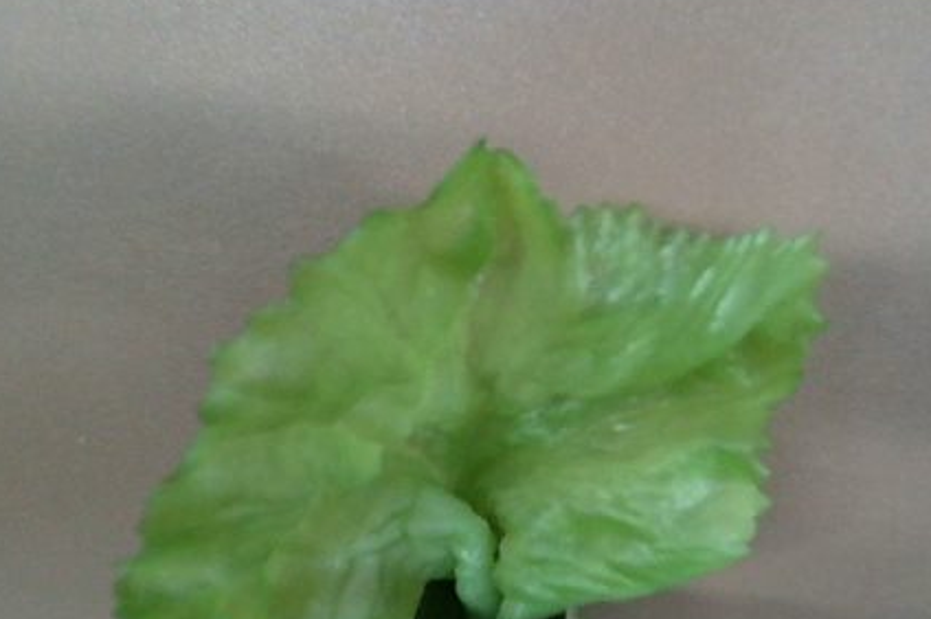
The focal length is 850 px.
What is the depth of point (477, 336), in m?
0.142
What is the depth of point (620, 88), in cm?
14.1
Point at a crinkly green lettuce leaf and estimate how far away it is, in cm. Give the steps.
Location: (508, 394)
Opposite edges: (246, 329), (716, 567)
Span in pixels = √((716 − 246)² + (567 − 329)²) = 527 px
Physical span ≈ 9.0 cm
Depth = focal length × physical span ÷ span in pixels = 850 × 9.0 ÷ 527 = 14.5 cm
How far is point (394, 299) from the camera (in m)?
0.144
